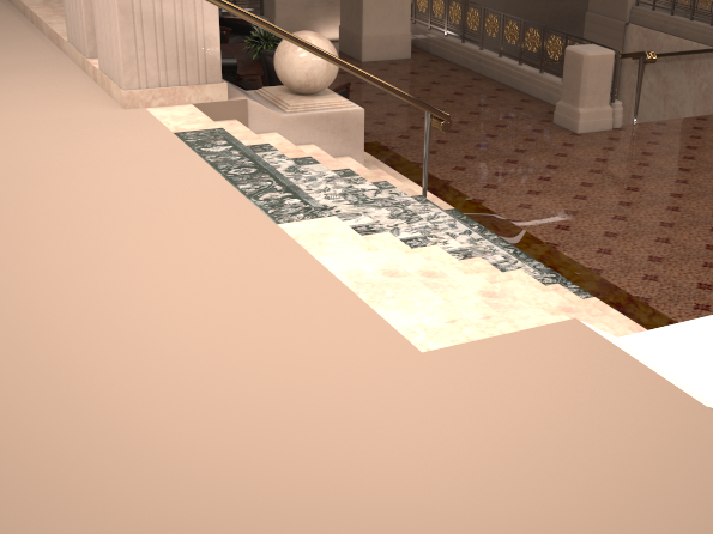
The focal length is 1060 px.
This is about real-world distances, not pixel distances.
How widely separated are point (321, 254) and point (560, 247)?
3.21 metres

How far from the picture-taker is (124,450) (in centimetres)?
357

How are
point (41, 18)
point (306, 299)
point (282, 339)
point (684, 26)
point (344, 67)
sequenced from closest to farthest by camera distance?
point (282, 339) → point (306, 299) → point (344, 67) → point (41, 18) → point (684, 26)

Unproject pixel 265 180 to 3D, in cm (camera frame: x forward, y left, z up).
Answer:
(617, 52, 49)

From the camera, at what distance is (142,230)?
542cm

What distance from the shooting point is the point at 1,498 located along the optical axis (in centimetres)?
333

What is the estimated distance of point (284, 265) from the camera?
16.5ft

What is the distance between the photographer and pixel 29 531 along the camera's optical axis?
3.18m

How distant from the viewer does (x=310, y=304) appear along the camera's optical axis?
182 inches

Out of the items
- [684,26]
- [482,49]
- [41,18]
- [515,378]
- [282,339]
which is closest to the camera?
[515,378]

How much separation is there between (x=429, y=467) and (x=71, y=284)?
6.86ft

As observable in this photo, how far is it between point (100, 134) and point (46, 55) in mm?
2392

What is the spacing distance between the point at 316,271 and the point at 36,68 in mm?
4518

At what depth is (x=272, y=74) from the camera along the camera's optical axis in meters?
9.99

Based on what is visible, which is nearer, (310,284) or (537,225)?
(310,284)

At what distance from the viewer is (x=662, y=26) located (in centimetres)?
1608

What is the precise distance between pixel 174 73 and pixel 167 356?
3.84 m

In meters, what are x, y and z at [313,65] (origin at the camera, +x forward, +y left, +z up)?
(8.17, 0.32, 1.53)

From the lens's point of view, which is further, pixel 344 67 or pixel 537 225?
pixel 537 225

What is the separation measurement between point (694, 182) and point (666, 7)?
8.60 meters

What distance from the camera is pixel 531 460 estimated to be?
3.50 metres

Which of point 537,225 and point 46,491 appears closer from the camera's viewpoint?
point 46,491

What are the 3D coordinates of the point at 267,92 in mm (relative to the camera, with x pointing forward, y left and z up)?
(8543, 690, 1373)
